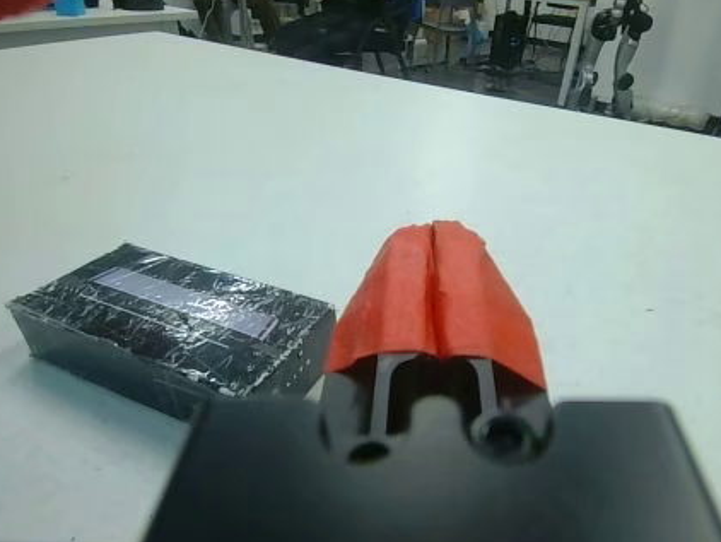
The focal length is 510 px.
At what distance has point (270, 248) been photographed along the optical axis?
0.31 metres

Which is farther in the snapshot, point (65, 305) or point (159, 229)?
point (159, 229)

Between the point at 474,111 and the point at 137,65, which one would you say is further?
the point at 137,65

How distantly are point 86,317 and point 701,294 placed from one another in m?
0.30

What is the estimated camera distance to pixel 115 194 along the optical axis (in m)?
0.37

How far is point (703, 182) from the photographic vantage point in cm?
42.9

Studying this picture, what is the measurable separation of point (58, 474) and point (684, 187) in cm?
47.1

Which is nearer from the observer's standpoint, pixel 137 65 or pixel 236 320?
pixel 236 320

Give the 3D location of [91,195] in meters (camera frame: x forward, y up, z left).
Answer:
(0.367, 0.050, 0.177)

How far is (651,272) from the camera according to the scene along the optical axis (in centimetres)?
29.1

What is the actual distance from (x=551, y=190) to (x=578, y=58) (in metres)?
3.44

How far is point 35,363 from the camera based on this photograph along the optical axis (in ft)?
0.73

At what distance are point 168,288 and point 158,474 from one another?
0.08 metres

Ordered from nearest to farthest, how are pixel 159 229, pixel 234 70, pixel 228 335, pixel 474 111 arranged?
pixel 228 335
pixel 159 229
pixel 474 111
pixel 234 70

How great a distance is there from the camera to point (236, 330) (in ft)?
0.67

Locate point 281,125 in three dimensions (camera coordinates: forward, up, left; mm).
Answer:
(520, 143, 77)

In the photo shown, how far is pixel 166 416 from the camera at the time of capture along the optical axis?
0.20 metres

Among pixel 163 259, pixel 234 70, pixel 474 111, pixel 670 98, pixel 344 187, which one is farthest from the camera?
pixel 670 98

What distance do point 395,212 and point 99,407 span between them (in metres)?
0.22

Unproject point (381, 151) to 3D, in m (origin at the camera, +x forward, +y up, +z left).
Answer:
(0.464, 0.108, -0.020)

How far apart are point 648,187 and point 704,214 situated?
0.06 m

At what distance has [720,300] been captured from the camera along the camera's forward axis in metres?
0.27

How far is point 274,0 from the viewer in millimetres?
3506
